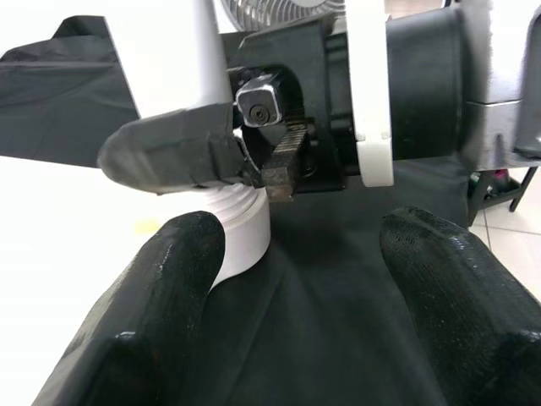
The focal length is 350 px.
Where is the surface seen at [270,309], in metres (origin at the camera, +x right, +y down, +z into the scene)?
(-0.003, 0.054, 0.167)

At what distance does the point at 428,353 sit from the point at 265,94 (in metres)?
0.076

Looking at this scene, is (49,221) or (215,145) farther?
(49,221)

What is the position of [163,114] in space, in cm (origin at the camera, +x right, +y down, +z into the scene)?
(-4.0, -3.1, 12.3)

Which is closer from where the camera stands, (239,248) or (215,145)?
(215,145)

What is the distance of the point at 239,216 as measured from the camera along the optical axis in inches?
6.63

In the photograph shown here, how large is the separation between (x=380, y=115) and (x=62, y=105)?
386 mm

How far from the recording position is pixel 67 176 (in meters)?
0.238

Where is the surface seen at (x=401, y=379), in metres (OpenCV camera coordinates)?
(0.051, 0.073, 0.138)

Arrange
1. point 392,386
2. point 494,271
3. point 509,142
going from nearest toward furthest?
point 494,271
point 509,142
point 392,386

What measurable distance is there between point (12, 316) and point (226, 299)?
0.098 meters

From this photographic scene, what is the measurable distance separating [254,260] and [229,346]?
4.8 cm

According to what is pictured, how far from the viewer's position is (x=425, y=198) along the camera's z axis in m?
0.218

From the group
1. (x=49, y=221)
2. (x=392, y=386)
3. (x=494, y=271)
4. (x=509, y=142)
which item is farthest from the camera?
(x=49, y=221)

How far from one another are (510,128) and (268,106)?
6.6 cm

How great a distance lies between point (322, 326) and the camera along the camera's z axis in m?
0.158

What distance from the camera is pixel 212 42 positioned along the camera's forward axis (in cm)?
12.4

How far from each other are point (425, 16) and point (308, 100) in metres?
0.040

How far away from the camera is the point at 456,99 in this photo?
0.311 ft

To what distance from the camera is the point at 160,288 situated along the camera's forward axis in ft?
0.207

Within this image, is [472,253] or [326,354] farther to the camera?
[326,354]

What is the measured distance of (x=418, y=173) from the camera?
0.234 meters

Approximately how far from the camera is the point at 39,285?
16.7cm
